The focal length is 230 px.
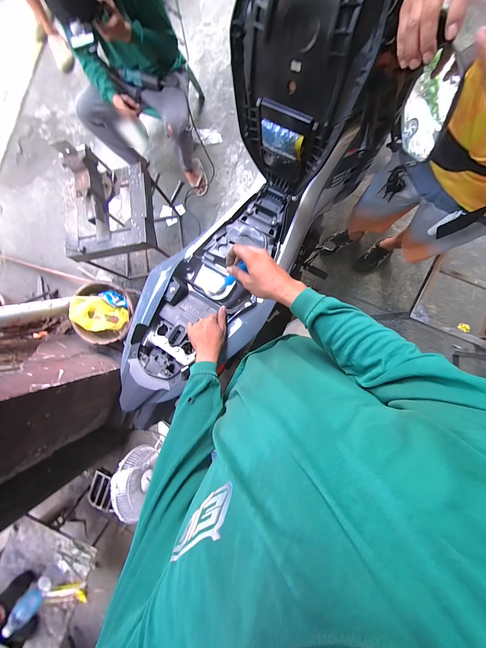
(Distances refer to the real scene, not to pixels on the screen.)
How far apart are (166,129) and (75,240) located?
0.701 metres

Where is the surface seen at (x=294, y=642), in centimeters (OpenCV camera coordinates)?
(2.9, 17.8, 13.0)

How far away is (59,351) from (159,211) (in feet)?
3.450

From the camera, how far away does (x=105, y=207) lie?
111.6 centimetres

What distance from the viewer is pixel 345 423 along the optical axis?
0.220 meters

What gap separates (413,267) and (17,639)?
2847mm

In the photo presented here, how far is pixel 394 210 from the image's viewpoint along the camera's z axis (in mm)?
865

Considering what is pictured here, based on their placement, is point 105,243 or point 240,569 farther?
point 105,243

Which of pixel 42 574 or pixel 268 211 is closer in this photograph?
pixel 268 211

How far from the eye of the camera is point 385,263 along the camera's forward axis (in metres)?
1.358

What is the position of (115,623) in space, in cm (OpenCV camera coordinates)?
(-12.0, 28.3, 22.0)

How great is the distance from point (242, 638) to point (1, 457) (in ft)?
3.848

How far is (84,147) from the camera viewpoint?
102.6 cm

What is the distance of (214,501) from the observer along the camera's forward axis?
23.9 cm

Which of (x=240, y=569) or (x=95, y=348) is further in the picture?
(x=95, y=348)

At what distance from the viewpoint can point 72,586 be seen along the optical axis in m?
1.186

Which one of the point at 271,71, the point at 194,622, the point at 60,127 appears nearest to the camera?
the point at 194,622

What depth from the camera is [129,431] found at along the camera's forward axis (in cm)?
158.5

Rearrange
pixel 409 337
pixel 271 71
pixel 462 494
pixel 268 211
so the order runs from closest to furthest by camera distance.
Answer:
pixel 462 494
pixel 271 71
pixel 268 211
pixel 409 337

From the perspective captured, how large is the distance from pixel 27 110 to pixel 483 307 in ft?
10.685

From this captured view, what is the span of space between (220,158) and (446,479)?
1.908 m

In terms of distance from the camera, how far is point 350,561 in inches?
5.59

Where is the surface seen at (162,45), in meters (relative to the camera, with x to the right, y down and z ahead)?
(-0.352, -1.212, 1.015)
